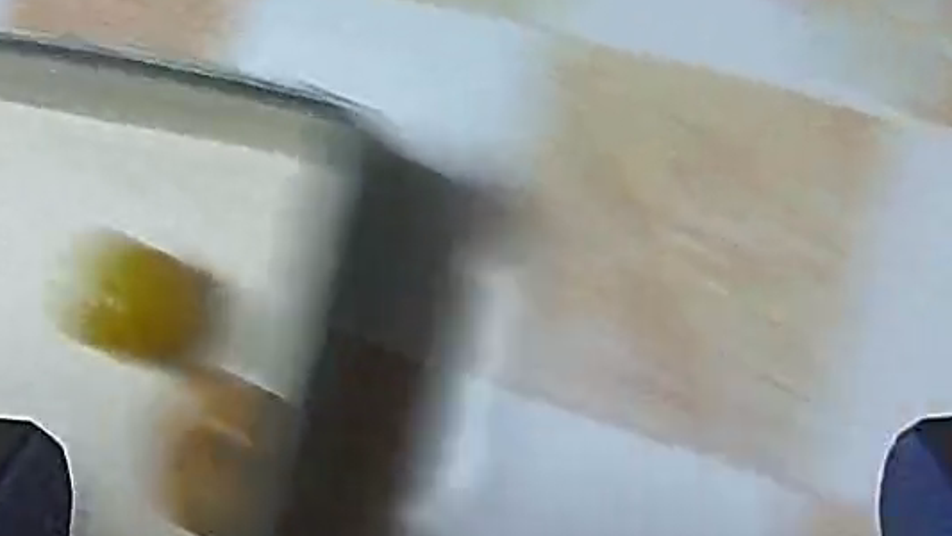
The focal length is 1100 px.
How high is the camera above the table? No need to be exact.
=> It's 18 centimetres up.
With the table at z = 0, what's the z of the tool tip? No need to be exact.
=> The tips are 5 centimetres up.
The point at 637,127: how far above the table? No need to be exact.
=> Its height is 0 centimetres.
